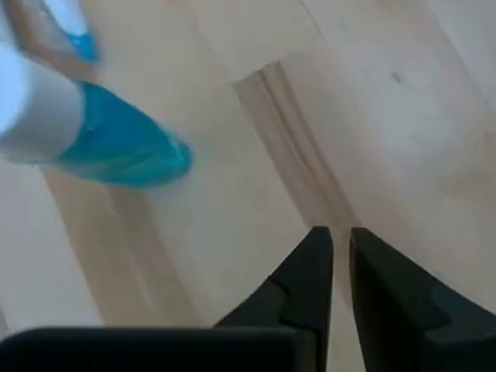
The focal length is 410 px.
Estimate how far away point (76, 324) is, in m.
0.165
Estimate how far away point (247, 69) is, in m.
0.174
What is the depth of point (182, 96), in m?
0.175
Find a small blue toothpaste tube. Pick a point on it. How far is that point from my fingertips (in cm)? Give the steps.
Where the fingertips would meet: pixel (341, 243), depth ≈ 10.9 cm
Small blue toothpaste tube: pixel (7, 106), depth ≈ 8.3 cm
Forward = object depth − fingertip depth = 8.3 − 10.9 = -2.6 cm
Right of the fingertips ≈ -7.0 cm
Down from the fingertips ≈ -3.2 cm
Distance = √(forward² + right² + down²) = √((-2.6)² + (-7.0)² + (-3.2)²) = 8.1 cm
